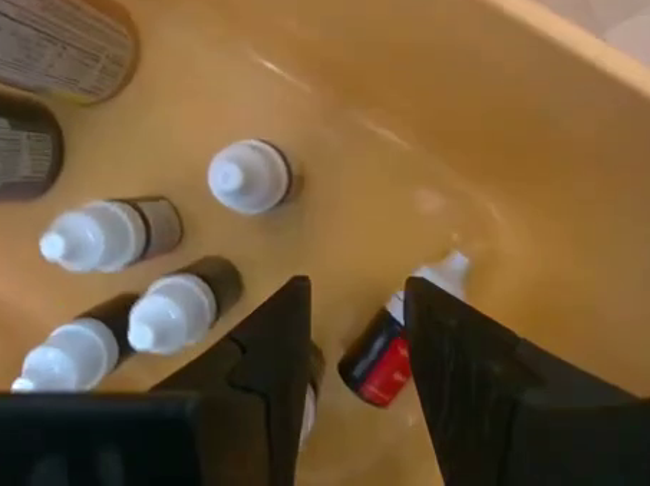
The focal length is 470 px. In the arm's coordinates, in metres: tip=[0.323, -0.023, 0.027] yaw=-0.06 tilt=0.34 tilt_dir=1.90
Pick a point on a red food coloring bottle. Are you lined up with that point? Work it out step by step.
Red food coloring bottle: at (380, 364)
Where the gripper would land: (368, 280)
Offset right in the picture ≈ 0.004 m
Offset up in the picture ≈ -0.022 m
Picture right, in the arm's axes = (cos(yaw), sin(yaw)) = (cos(-0.06), sin(-0.06)) = (0.998, -0.060)
Picture up, in the arm's axes = (-sin(yaw), cos(yaw)) = (0.060, 0.998)
Move = offset right × picture right + offset up × picture up = 0.004 × (0.998, -0.060) + (-0.022) × (0.060, 0.998) = (0.003, -0.022) m
New position = tip + move = (0.323, -0.023) + (0.003, -0.022) = (0.326, -0.045) m
Length of the move = √(0.003² + (-0.022)²) = 0.022 m
Lined up (within 0.02 m)? 0.022 ≥ 0.02, so no
